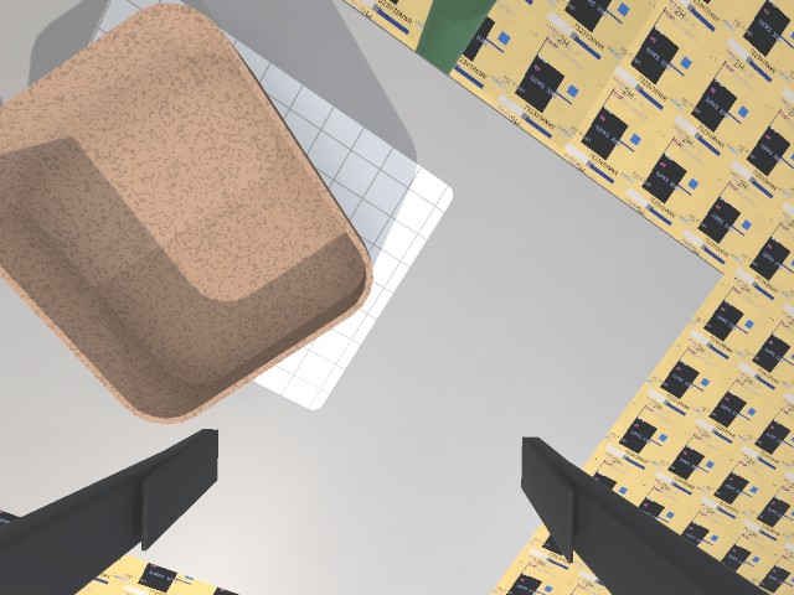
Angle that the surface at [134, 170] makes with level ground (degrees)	0 deg
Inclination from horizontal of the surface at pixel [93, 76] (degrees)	90 deg
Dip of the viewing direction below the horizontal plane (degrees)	76 deg
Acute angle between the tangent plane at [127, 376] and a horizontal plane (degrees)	90 deg
